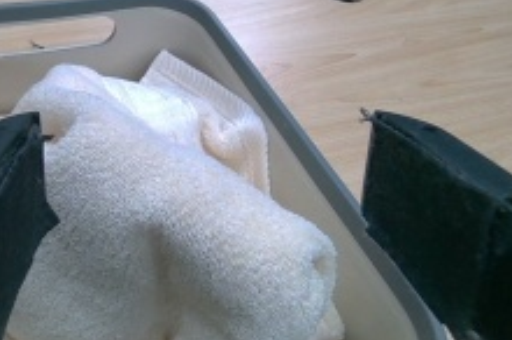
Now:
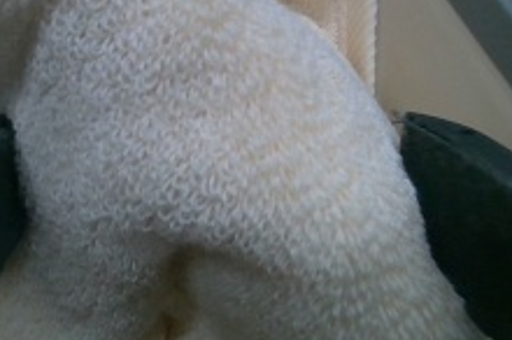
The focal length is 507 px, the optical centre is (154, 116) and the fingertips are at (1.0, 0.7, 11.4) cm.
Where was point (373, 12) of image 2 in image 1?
[266, 166]
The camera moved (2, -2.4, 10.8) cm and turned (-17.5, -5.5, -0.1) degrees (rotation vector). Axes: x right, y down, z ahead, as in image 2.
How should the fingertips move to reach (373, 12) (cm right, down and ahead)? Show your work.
Same point in image 1: (266, 166)
Lens distortion: small
With the camera's turn undone = (266, 166) rotated by (17.5, 5.5, 0.1) degrees = (321, 9)
Shift in x = 321 − 373 = -52 px
Pixels from centre = 321 − 154 = 167 px
Depth = (focal length × move right − pixels from centre × move ahead) / shift = (507 × 2 − 167 × 10.8) / (-52) = (1014 − 1803.6) / (-52) = -789.6 / (-52) = 15.2 cm
Right of the camera = (x − centre x) × depth / focal length = (373 − 154) × 15.2 / 507 = 6.6 cm
Down from the camera = (y − centre y) × depth / focal length = (12 − 116) × 15.2 / 507 = -3.1 cm
From the fingertips = (right, down, depth) − fingertips = (6.6, -3.1, 15.2) − (1.0, 0.7, 11.4) = (5.6, -3.8, 3.8) cm
Between the fingers? no
